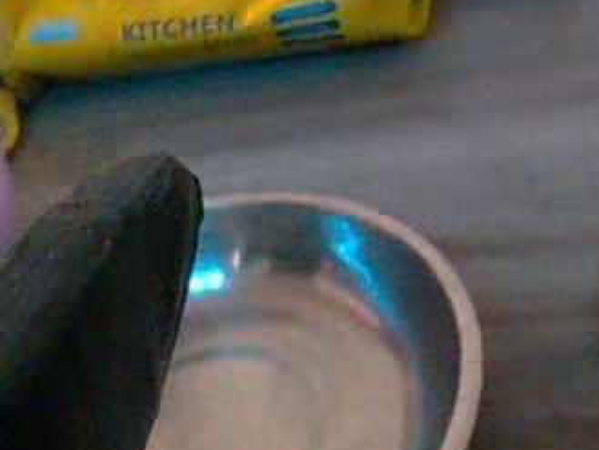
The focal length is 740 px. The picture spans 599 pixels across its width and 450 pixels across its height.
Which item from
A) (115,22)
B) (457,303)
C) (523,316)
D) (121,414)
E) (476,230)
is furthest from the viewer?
(115,22)

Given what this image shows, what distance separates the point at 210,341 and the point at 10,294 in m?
0.15

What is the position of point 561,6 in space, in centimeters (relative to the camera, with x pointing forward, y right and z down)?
(40.3, 15.0, -12.5)

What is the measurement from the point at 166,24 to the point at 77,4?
55mm

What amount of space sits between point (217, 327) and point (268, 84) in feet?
0.66

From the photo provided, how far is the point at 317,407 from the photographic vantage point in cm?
19.2

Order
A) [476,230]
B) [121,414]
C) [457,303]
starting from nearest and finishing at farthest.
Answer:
[121,414], [457,303], [476,230]

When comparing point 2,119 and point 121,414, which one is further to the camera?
point 2,119

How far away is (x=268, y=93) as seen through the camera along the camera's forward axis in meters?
0.38

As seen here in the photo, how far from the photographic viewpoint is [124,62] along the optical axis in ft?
1.32

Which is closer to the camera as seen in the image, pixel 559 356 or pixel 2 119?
pixel 559 356

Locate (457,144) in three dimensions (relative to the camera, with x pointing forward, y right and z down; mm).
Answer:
(302, 66, -34)

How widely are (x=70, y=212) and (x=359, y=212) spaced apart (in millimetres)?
145

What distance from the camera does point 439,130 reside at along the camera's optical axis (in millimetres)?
316

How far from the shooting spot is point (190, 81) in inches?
16.46

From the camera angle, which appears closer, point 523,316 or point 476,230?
point 523,316

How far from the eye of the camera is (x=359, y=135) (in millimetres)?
326

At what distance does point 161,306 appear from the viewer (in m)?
0.09

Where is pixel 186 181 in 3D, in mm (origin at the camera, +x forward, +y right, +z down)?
(98, -14, -6)

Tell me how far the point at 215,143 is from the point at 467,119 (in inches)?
4.60

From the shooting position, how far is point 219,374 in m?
0.21

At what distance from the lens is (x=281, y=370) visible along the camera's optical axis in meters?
0.20

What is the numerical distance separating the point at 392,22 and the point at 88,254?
0.32 m
